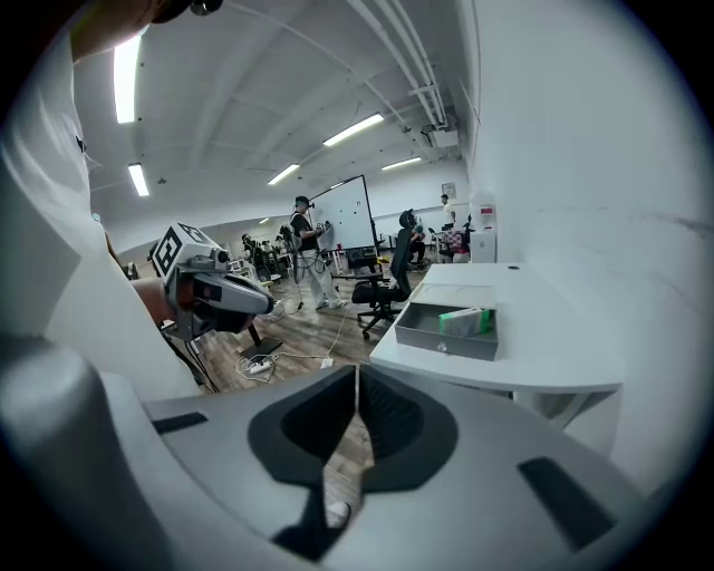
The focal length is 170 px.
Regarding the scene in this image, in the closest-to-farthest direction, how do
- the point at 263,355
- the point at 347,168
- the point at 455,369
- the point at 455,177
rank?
the point at 455,369
the point at 263,355
the point at 455,177
the point at 347,168

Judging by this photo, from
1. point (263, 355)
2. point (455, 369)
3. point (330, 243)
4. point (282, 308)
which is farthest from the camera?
point (282, 308)

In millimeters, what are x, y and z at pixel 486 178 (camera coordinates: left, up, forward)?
(-1635, 1321, 1627)

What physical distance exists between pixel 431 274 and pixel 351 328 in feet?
4.132

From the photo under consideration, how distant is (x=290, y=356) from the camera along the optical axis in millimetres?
1565

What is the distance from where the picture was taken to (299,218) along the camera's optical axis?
2.017 m

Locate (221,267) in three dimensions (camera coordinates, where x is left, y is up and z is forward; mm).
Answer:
(202, 24, 210)

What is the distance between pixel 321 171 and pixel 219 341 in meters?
5.524

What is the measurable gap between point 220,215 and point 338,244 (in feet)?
12.660

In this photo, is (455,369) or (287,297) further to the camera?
(287,297)

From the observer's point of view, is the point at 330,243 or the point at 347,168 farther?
the point at 347,168

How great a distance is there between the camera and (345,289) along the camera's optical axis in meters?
3.242

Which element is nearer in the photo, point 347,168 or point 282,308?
point 282,308

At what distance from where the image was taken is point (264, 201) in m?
4.410

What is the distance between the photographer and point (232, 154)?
9.084 ft

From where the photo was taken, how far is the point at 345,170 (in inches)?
202.16

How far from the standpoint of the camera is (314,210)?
2517mm

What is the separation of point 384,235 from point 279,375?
5.405 meters

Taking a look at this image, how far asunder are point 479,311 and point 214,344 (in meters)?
2.991

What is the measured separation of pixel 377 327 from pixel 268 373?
1.202 m

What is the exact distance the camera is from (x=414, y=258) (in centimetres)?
390.6

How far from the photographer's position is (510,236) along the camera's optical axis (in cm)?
106.5

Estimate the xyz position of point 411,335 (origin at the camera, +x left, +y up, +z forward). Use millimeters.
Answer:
(-129, -127, 390)
